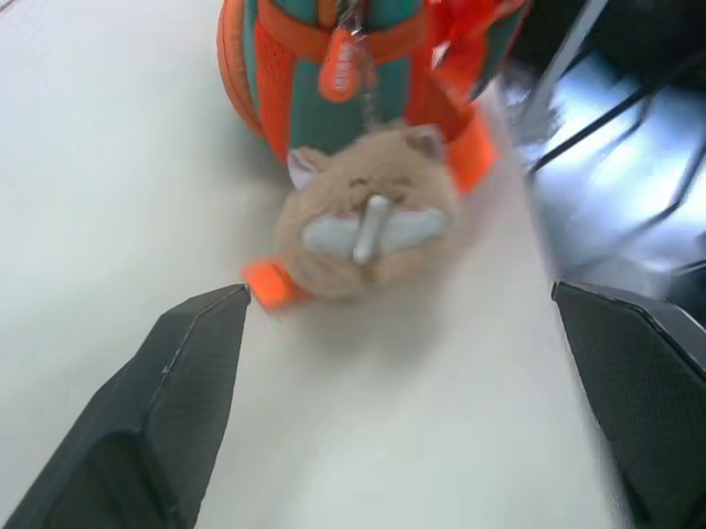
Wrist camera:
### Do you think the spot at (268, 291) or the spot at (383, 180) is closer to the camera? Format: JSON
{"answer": "spot at (383, 180)"}

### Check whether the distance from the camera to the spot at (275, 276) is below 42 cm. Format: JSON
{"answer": true}

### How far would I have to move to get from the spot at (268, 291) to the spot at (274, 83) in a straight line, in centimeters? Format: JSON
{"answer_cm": 9.0}

